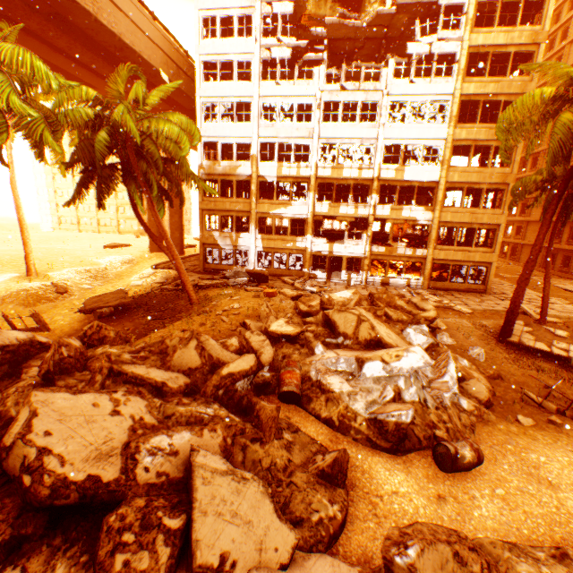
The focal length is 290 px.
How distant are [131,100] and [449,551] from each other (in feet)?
60.7

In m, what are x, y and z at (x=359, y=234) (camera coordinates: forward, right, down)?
(30.55, 7.78, -5.58)

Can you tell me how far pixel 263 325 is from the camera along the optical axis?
34.7 feet

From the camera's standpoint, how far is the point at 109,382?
5.29 meters

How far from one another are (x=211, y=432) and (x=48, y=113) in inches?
523

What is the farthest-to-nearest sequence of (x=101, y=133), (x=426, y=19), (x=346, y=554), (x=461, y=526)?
1. (x=426, y=19)
2. (x=101, y=133)
3. (x=461, y=526)
4. (x=346, y=554)

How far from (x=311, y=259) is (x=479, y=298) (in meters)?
13.5

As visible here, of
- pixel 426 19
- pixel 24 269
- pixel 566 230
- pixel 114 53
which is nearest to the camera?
pixel 114 53

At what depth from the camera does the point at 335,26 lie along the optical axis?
73.7 feet

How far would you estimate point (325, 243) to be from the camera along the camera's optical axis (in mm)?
24859

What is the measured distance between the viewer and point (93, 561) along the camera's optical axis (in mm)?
3285

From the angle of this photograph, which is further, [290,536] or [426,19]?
[426,19]

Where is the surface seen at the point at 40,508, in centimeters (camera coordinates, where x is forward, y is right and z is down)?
(346, -297, 269)

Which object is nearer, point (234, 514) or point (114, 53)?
point (234, 514)

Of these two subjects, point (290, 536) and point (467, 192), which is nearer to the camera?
point (290, 536)

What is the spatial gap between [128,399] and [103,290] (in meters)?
21.3

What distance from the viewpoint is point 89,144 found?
1335 centimetres

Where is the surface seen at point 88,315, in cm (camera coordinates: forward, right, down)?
(1783, -1234, 181)

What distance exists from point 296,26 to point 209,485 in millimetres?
32041

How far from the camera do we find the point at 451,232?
105ft

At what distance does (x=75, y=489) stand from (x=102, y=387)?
6.50 feet

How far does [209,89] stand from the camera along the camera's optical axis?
23.4 meters

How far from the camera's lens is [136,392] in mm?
5309
